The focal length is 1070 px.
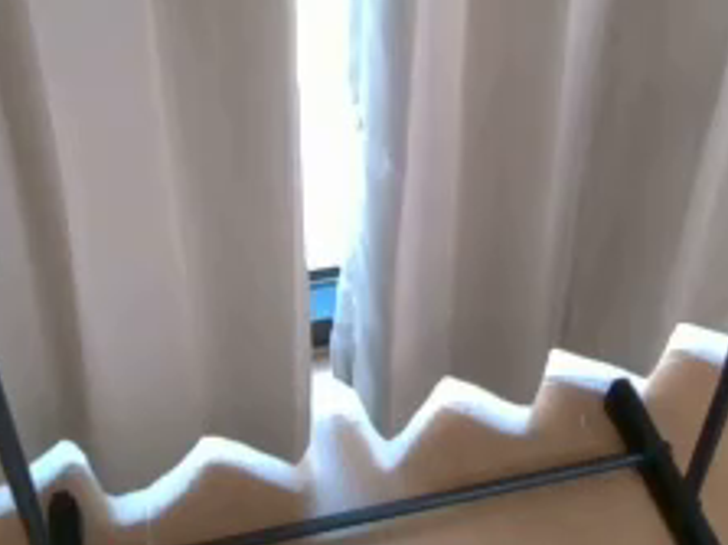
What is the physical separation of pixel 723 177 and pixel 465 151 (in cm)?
39.7

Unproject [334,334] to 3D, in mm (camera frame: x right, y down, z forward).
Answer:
(-40, 80, 1407)

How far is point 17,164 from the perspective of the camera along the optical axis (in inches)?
39.74

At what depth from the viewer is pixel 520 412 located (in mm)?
1489

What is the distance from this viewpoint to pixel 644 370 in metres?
1.482

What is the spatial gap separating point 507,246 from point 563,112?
204mm

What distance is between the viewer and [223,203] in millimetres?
1129

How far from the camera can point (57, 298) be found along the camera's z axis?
112.6 cm

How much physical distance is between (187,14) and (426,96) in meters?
0.247

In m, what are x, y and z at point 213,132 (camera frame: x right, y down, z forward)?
(-0.150, -0.141, 1.063)

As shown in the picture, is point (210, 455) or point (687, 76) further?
point (210, 455)

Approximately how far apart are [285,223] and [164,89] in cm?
19.5

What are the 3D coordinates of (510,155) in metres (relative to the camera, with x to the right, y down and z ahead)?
(0.157, -0.128, 1.164)

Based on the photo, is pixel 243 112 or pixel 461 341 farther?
pixel 461 341

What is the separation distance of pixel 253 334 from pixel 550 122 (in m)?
0.422

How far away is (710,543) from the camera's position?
130.4 centimetres

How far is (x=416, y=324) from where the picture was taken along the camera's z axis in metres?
1.290

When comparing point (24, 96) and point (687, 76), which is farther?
point (687, 76)

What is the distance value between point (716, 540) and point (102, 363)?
755mm

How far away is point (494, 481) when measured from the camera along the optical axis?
1406mm

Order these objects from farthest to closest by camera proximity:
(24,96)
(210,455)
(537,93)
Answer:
(210,455) > (537,93) > (24,96)

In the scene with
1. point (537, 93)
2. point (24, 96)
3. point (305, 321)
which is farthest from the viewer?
point (305, 321)

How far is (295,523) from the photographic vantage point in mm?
1341
